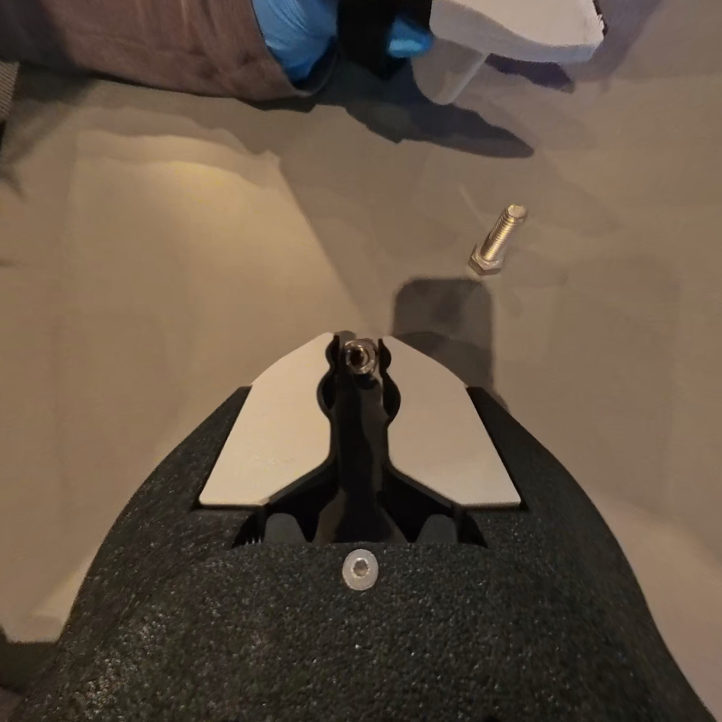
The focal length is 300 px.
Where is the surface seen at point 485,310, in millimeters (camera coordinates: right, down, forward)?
(62, -25, 151)

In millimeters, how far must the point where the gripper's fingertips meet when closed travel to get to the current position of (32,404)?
167

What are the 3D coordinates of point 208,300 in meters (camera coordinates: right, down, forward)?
(-0.081, -0.032, 0.160)

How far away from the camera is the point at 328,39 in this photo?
15.0 centimetres

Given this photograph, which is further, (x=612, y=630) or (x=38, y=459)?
(x=38, y=459)

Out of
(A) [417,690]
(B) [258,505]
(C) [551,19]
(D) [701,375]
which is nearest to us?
(A) [417,690]

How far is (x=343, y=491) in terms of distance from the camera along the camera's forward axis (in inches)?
5.33

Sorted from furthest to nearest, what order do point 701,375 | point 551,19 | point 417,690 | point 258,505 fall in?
point 701,375, point 551,19, point 258,505, point 417,690

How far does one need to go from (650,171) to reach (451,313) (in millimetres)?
136

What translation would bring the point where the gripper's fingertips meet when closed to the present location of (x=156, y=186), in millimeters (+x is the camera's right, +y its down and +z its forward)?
(-119, -92, 35)

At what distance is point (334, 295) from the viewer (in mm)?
157

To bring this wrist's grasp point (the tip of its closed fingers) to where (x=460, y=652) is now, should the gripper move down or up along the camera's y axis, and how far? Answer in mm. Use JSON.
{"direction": "down", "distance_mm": 49}

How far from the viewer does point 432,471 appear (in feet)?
0.224

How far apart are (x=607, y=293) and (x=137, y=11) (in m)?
0.277

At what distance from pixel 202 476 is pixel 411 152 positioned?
19.1 cm

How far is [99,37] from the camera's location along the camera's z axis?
16.9 centimetres

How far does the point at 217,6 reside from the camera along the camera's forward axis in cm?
14.3

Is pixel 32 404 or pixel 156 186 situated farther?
pixel 156 186

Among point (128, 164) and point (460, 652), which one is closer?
point (460, 652)

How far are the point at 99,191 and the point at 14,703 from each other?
24.6cm

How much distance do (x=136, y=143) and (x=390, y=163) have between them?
0.156m

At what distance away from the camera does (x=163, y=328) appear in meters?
0.158

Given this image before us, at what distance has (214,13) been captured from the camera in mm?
145

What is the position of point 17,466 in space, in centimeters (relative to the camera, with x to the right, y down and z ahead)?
(-16.4, 5.1, 14.5)

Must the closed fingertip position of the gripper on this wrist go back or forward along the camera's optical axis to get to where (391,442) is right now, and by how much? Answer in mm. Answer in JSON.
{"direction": "back", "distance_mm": 67}

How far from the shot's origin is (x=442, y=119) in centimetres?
17.8

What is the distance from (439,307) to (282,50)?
150 mm
